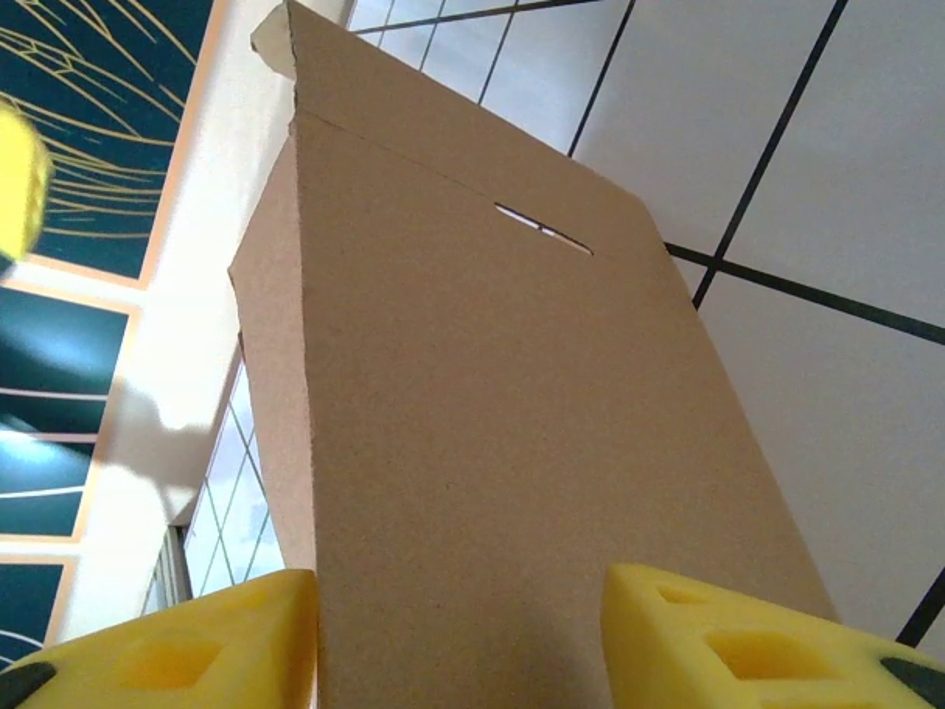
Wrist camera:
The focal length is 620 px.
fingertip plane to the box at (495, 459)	1.0 in
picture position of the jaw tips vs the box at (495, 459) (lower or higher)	lower
